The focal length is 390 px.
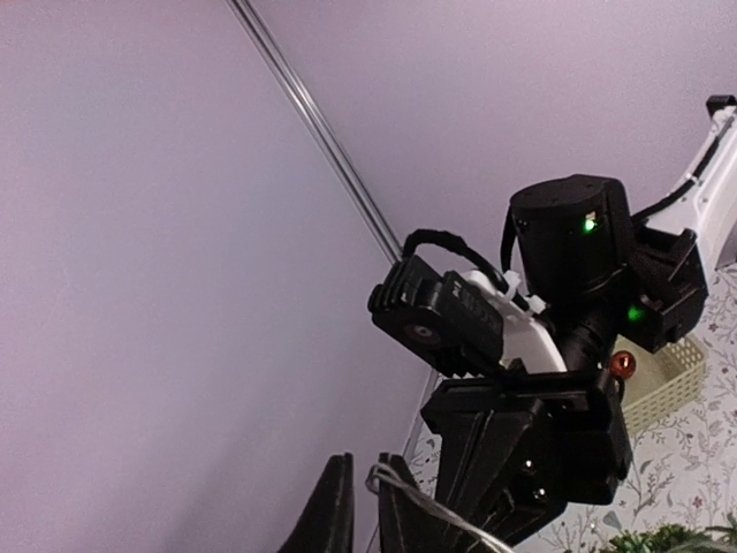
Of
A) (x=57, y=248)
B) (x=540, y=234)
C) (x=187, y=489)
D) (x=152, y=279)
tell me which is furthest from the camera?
(x=152, y=279)

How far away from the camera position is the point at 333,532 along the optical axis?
0.06 m

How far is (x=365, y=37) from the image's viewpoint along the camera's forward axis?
0.64m

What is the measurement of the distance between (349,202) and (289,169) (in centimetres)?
16.7

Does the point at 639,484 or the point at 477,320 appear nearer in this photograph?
the point at 477,320

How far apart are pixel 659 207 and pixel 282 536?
1.809ft

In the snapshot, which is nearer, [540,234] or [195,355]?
[540,234]

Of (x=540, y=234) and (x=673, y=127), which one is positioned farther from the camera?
(x=673, y=127)

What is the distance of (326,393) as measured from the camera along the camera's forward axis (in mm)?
584

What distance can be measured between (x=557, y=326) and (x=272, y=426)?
401mm

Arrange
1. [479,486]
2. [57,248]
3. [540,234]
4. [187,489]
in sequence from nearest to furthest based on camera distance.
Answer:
1. [479,486]
2. [540,234]
3. [57,248]
4. [187,489]

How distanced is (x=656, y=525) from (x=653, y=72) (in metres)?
0.69

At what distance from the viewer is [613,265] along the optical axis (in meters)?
0.19

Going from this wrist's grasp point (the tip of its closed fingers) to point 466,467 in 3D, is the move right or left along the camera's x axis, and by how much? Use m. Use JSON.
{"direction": "right", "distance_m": 0.042}

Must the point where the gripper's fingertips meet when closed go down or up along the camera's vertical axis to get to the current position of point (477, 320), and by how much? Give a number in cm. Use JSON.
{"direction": "up", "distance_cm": 3.3}

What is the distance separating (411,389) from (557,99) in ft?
2.05

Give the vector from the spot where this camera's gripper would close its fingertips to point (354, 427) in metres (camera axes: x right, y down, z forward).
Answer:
(-0.018, 0.204, 0.515)

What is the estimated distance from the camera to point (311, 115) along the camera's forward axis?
74.3 cm

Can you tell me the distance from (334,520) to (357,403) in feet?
1.95

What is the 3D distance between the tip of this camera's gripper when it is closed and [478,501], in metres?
0.07

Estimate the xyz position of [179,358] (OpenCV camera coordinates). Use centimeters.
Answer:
(-21.1, 10.0, 40.6)

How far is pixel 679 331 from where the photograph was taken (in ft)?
0.64

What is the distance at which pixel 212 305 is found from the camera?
1.526 ft

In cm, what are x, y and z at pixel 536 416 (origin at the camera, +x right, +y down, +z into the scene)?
(7.0, 6.0, 14.4)

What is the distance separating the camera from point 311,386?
0.56 meters

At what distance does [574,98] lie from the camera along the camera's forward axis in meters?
0.57

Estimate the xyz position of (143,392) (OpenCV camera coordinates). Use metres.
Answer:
(-0.235, 0.128, 0.358)
